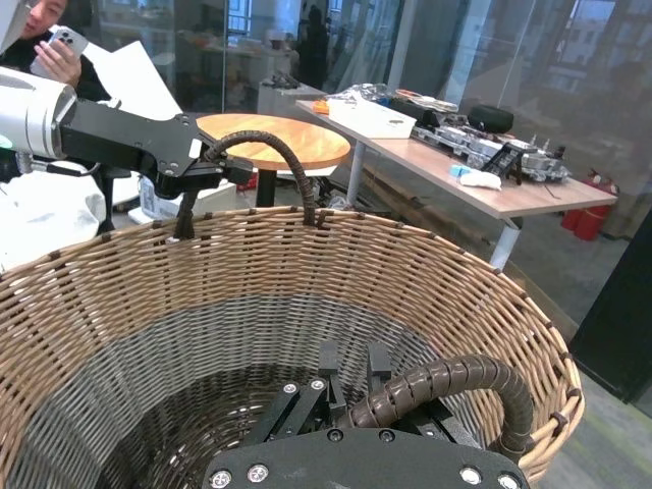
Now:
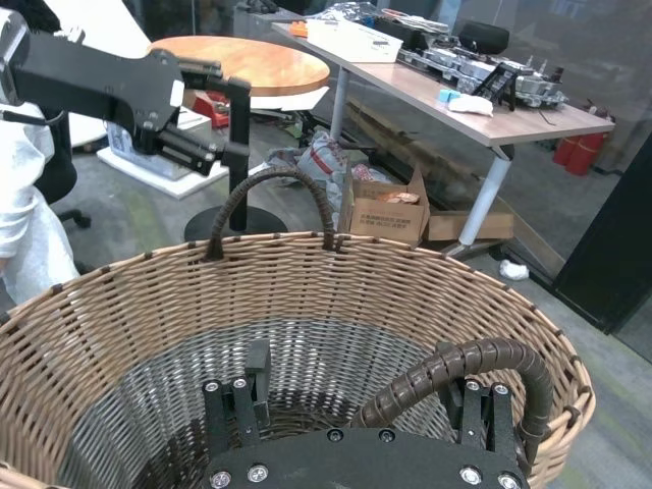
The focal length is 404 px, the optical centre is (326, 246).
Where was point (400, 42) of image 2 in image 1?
[414, 120]
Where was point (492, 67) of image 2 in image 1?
[499, 145]
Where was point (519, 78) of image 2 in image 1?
[524, 156]
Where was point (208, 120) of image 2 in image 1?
[233, 185]
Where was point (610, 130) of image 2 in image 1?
[613, 203]
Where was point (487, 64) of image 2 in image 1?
[494, 142]
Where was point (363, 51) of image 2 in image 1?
[379, 128]
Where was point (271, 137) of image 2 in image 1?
[289, 199]
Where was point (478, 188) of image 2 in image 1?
[489, 254]
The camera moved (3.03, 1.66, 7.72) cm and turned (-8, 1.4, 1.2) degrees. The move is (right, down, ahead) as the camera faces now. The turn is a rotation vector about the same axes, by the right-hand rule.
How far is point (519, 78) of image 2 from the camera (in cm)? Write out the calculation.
Same point in image 1: (524, 156)
Lens distortion: small
Without the rotation = (524, 156) rotated by (8, -1.4, -1.2) degrees = (517, 92)
Shift in y = 92 − 78 = 14 px
Pixels from centre = 92 − 246 = -154 px
Depth = (focal length × move down − pixels from centre × move ahead) / shift = (404 × 1.66 − (-154) × 7.72) / 14 = (670.64 − (-1188.88)) / 14 = 1859.52 / 14 = 132.8 cm
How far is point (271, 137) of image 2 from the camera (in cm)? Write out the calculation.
Same point in image 1: (289, 199)
Lens distortion: small
Without the rotation = (289, 199) rotated by (8, -1.4, -1.2) degrees = (276, 141)
Shift in x = 276 − 271 = 5 px, too small to triangulate
Estimated depth ≈ 264.5 cm
